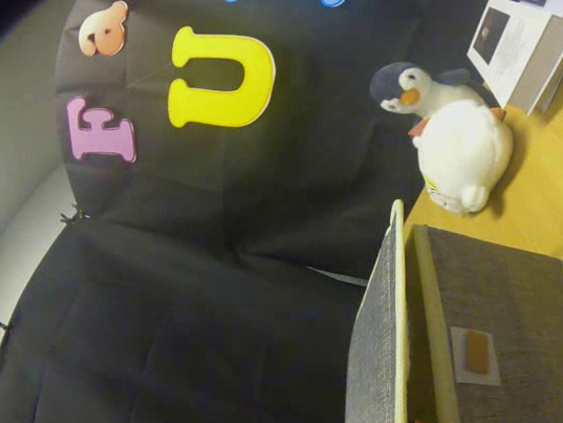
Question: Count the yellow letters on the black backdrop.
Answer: One yellow letter

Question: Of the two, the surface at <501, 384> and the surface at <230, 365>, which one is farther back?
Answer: the surface at <230, 365>

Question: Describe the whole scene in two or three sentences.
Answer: A black backdrop decorated with colourful letters takes up much of the view. To the right, plush toys, one of them a penguin, sit on a light wooden surface near a white box-like or book-like object. A grey fabric box stands in the lower right.

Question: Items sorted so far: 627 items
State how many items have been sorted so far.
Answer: 627 items

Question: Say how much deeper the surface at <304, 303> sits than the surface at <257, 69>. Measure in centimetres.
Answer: 26.9cm

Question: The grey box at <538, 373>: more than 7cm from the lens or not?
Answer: yes

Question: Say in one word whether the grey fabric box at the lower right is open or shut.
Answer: Open

